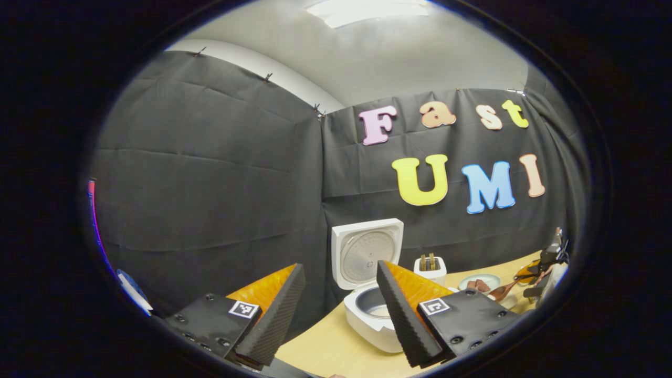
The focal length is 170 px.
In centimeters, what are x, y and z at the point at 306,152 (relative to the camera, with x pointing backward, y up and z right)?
(-116.9, 31.1, -21.2)

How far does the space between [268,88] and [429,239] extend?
4.910 ft

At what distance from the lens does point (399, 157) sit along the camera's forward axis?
994mm

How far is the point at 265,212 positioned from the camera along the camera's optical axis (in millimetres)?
799

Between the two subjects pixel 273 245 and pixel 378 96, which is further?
pixel 378 96

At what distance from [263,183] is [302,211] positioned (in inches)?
13.11

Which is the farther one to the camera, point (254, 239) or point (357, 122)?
point (357, 122)

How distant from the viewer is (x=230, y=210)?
0.630m

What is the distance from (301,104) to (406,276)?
143.5 centimetres

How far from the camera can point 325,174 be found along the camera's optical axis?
1.267m

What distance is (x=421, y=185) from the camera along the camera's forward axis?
89.9 centimetres

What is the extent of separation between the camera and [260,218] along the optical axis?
0.766 metres

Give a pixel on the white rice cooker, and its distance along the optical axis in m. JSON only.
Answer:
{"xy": [367, 314], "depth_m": 0.321}

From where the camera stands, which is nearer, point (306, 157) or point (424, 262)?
point (424, 262)

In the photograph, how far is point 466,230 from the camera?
0.707 metres

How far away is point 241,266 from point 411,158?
44.80 inches

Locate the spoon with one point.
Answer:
[503, 291]

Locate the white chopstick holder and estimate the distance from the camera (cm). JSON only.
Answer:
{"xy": [431, 268], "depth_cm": 54.0}

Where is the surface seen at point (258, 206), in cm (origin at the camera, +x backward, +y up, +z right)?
(-76.5, -9.1, -38.8)

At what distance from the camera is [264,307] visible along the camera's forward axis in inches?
2.73
